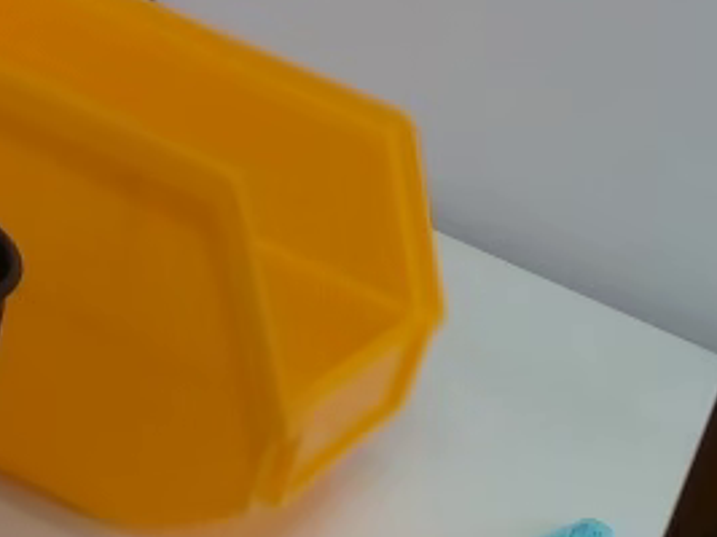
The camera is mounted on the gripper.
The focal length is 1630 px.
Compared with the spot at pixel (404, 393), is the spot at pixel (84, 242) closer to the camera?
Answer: Yes
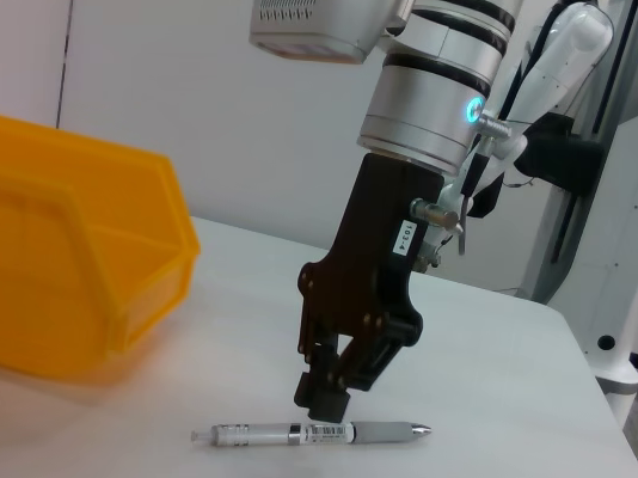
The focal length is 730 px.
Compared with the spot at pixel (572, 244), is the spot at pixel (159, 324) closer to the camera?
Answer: Yes
